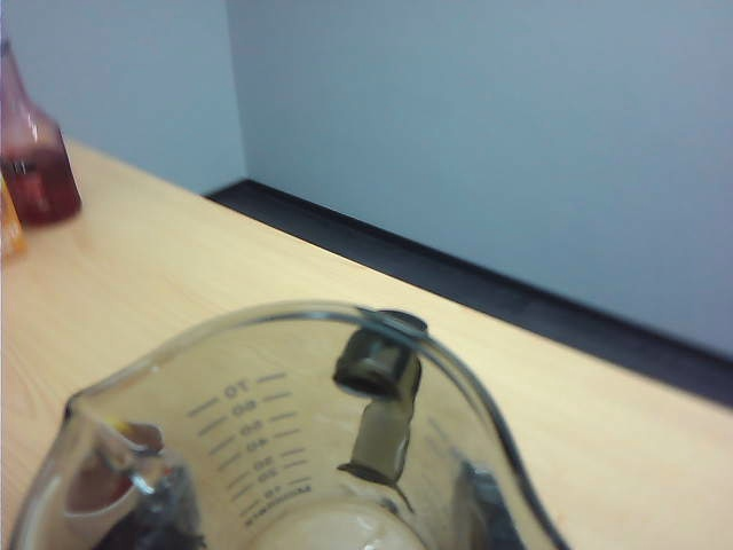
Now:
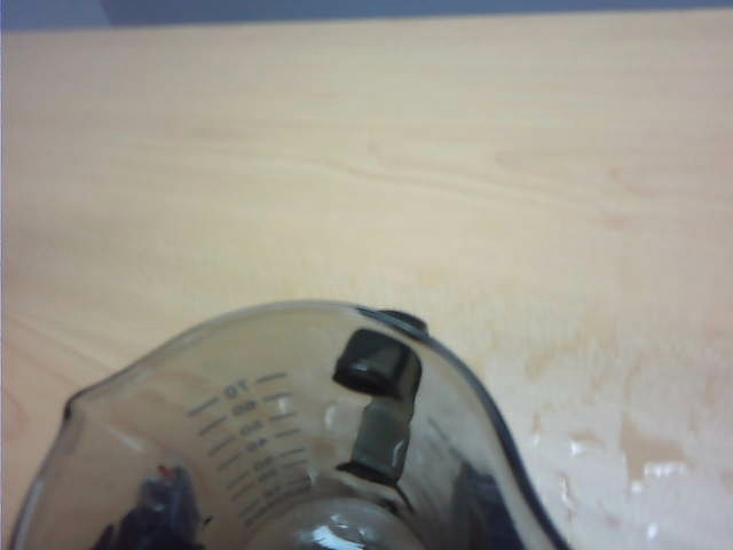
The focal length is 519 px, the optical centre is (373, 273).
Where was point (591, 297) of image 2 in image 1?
out of view
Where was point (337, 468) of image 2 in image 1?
moved
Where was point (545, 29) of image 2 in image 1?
[559, 369]
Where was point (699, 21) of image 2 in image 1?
[656, 403]
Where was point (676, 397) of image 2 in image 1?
out of view
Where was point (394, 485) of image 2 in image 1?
moved
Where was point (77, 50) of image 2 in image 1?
[252, 249]
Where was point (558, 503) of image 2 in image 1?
out of view
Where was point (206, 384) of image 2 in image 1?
moved
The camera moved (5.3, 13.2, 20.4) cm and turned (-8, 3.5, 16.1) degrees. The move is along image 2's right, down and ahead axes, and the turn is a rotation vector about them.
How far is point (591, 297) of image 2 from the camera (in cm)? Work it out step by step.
Same point in image 1: out of view, so can't triangulate
Depth by eye ≈ 17.0 cm
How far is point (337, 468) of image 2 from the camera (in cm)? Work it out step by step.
Same point in image 1: it moved, so can't triangulate
Depth by eye ≈ 10.2 cm
